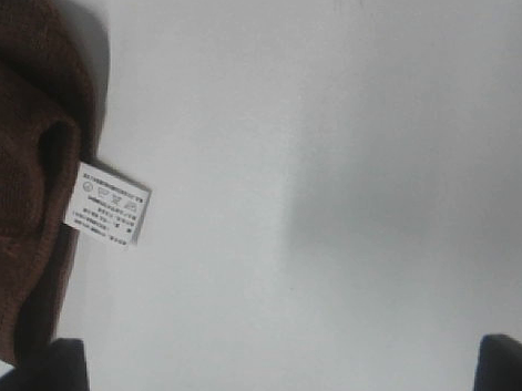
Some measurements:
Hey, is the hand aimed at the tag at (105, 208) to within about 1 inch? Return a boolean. false
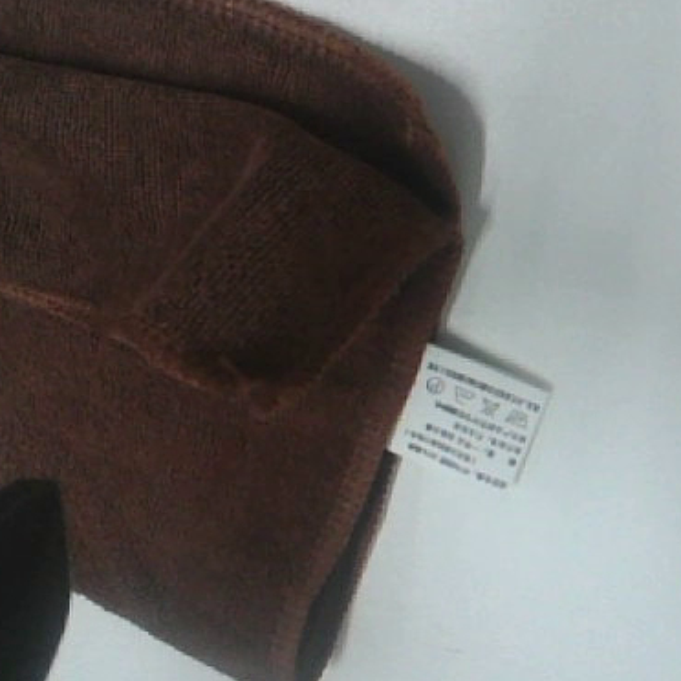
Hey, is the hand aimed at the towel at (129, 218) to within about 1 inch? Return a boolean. false
